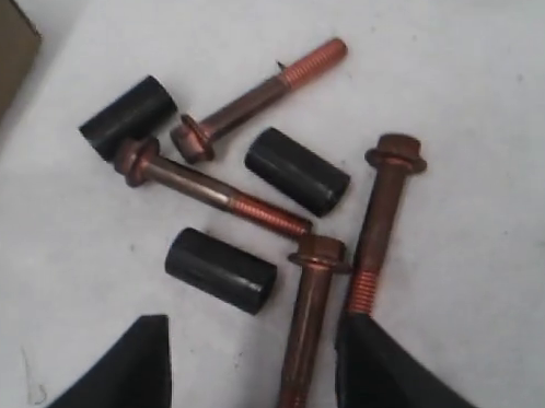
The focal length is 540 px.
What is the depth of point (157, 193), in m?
0.196
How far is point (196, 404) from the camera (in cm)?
17.2
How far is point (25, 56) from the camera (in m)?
0.217
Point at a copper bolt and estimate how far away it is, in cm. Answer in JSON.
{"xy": [194, 137], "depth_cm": 18.8}
